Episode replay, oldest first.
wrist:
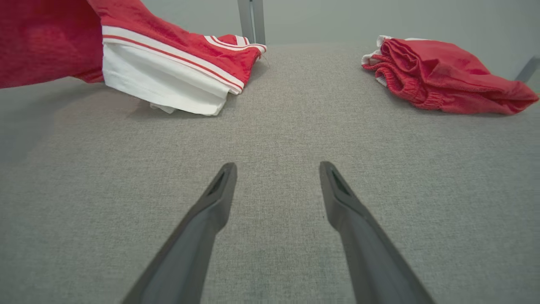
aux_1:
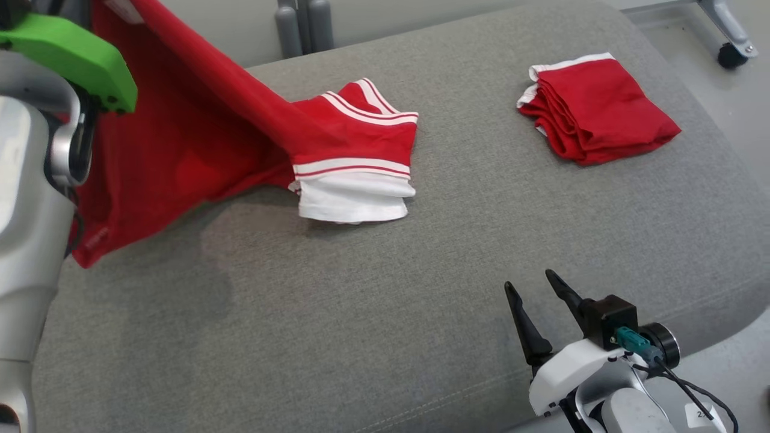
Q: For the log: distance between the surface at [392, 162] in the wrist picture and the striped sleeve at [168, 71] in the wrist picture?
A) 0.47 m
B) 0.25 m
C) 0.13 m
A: B) 0.25 m
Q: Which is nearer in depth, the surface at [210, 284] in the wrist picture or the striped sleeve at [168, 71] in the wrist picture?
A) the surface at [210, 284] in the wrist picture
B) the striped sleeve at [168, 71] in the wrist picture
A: A) the surface at [210, 284] in the wrist picture
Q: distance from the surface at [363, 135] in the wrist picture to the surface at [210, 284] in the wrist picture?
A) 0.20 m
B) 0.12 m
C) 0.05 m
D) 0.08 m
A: A) 0.20 m
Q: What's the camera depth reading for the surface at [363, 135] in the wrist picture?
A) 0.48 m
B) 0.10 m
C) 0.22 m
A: C) 0.22 m
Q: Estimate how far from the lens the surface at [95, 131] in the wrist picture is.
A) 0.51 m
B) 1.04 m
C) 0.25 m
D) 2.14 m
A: C) 0.25 m
